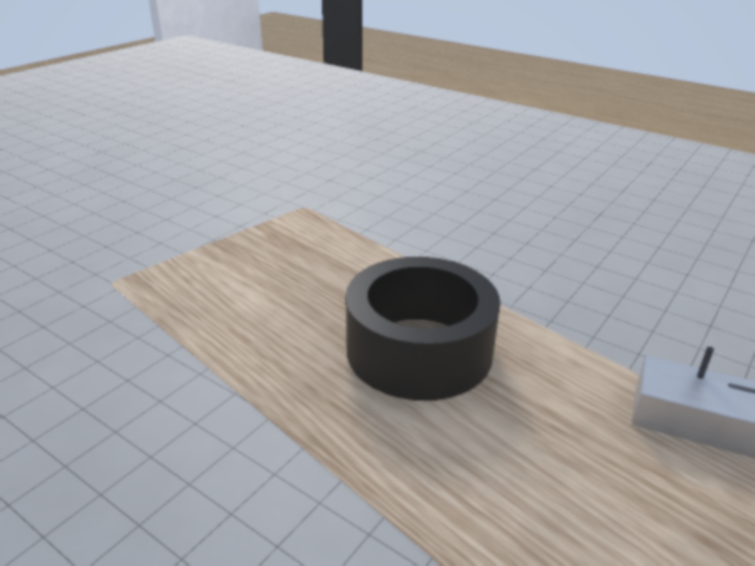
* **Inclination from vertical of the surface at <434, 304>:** 0 deg
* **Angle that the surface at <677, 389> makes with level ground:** 0 deg
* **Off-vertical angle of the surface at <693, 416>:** 1 deg
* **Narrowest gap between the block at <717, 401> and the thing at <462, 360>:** 95 millimetres
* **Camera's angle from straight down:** 57 deg
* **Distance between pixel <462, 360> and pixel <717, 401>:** 153 millimetres
